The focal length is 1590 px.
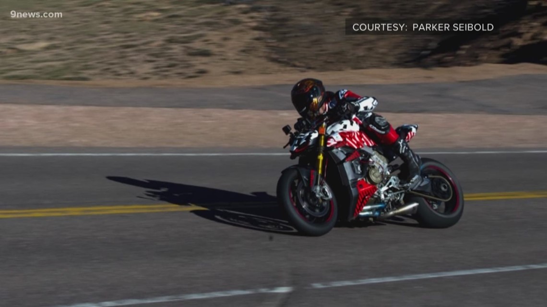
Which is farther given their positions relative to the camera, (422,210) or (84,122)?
(84,122)

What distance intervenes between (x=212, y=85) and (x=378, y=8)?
24.6m

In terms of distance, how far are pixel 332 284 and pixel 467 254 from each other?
2655mm

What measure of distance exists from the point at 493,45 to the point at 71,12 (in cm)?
1838

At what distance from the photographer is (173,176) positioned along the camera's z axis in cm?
2291

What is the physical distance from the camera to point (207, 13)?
205ft

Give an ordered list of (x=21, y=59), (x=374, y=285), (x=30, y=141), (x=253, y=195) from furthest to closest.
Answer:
(x=21, y=59) → (x=30, y=141) → (x=253, y=195) → (x=374, y=285)

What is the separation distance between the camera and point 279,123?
106 feet

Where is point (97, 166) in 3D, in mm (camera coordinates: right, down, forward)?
(-2657, 202, 24031)

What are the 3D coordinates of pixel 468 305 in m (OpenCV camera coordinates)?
(1.51, 1.18, 12.35)

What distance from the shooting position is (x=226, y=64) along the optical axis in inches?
1973

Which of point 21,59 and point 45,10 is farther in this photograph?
point 45,10

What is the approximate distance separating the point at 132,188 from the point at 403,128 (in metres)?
5.22

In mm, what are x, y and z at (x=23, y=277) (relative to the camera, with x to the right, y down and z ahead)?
(-2066, 1028, 13195)

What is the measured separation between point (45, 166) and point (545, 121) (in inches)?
569

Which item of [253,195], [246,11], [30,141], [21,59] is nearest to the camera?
[253,195]

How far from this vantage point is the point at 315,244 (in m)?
15.6

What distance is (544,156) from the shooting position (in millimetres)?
28125

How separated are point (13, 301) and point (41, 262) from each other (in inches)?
81.5

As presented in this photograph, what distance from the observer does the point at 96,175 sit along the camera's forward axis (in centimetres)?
2278

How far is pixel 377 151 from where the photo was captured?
16.5 m

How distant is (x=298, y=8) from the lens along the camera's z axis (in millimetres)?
63906

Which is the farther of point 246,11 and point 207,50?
point 246,11
